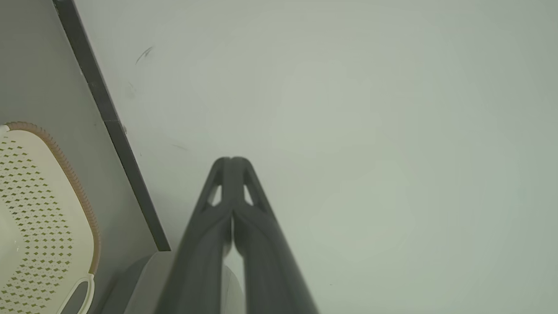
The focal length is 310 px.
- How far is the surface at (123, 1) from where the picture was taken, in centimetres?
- 57.7 centimetres
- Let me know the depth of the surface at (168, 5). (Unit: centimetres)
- 58.6 centimetres
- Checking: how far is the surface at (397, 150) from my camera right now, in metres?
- 0.731 metres
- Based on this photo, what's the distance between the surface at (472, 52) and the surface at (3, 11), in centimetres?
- 88.3 centimetres
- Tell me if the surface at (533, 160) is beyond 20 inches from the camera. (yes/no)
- yes
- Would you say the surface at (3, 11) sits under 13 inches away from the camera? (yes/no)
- no
